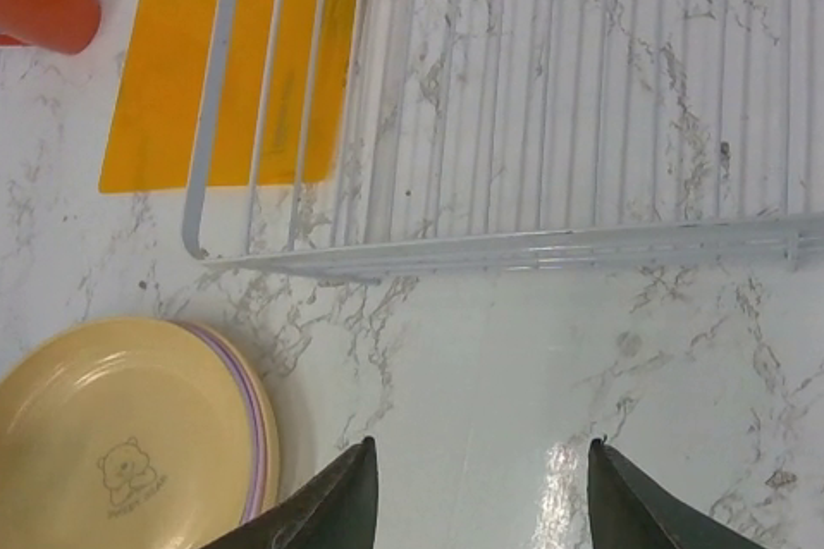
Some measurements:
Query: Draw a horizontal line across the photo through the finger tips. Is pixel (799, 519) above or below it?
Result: below
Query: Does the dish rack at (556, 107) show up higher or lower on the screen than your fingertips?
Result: higher
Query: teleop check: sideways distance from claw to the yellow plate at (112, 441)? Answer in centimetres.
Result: 24.8 left
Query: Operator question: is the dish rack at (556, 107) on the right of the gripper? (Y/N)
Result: Y
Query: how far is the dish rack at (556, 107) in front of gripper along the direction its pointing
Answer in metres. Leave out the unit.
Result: 0.279
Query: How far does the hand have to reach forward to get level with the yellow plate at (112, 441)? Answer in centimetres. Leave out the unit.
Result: 17.1
